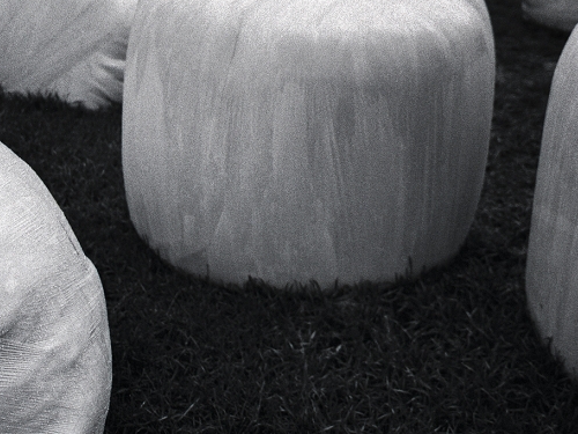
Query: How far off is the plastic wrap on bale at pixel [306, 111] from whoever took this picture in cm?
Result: About 295 cm.
